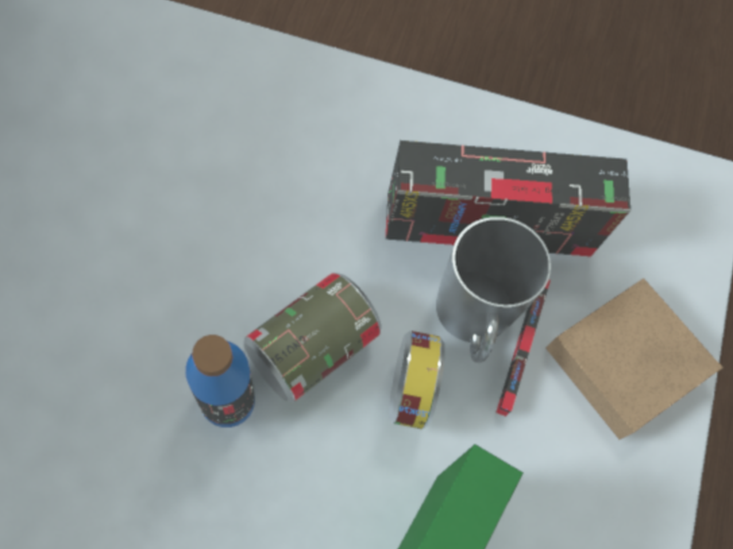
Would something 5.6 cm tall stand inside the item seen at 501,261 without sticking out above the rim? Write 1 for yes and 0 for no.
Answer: 1
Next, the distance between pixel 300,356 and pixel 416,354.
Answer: 10.0 cm
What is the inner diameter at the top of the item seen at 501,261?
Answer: 8.1 cm
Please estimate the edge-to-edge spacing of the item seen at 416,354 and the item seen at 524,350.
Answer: 6.5 cm
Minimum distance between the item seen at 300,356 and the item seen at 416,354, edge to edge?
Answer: 2.1 cm
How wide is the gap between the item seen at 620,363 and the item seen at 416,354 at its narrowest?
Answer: 11.0 cm
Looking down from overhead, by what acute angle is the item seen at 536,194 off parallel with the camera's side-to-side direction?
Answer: 3 deg
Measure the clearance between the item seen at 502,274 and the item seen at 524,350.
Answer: 1.1 cm
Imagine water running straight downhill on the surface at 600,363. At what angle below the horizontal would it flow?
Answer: 0 deg
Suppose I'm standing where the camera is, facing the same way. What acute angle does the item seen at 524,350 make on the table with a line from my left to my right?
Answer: 70 deg
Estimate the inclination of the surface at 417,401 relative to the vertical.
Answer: 48 deg
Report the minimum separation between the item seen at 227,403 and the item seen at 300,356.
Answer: 1.3 cm
